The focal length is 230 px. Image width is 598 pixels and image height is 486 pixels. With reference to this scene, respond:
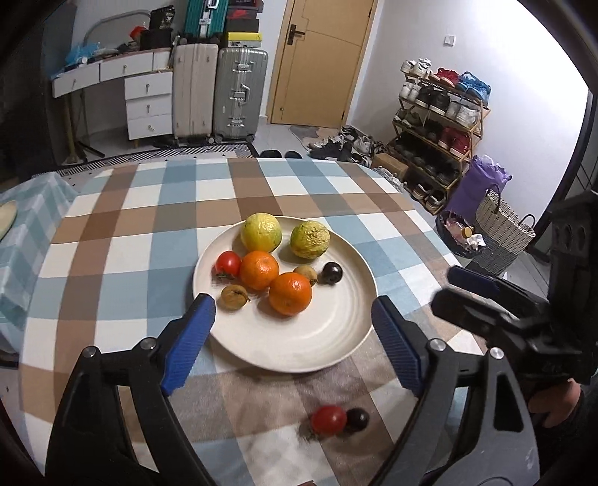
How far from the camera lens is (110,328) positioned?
196 millimetres

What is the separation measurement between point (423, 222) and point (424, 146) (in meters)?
1.73

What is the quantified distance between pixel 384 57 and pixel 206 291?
3.29 meters

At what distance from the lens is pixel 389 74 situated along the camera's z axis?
2.17 meters

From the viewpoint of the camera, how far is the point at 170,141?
1.63m

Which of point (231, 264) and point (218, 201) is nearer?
point (231, 264)

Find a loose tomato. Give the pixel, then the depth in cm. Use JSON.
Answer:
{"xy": [329, 419], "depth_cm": 16.0}

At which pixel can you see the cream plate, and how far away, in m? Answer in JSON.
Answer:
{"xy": [299, 351], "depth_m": 0.226}

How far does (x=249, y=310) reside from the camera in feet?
0.86

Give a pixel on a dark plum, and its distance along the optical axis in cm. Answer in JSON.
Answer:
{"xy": [332, 273], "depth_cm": 30.2}

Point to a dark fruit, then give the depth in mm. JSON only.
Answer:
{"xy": [358, 419], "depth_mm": 167}

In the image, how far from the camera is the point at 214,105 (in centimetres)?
161.1

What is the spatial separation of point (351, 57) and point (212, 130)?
7.002 feet

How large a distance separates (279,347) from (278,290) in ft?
0.21

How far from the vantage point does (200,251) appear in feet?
1.05

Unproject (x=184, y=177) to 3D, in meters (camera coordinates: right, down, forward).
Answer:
(-0.236, -0.123, 0.449)

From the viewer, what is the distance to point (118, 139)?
1638mm

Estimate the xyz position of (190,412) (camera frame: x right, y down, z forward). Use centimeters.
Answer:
(-10.3, 17.8, 16.1)

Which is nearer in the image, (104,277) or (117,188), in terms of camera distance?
(104,277)

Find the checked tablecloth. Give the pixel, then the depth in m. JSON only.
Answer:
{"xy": [122, 239], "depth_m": 0.298}

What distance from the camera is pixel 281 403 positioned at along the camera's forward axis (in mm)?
190

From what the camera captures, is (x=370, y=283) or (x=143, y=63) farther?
(x=143, y=63)
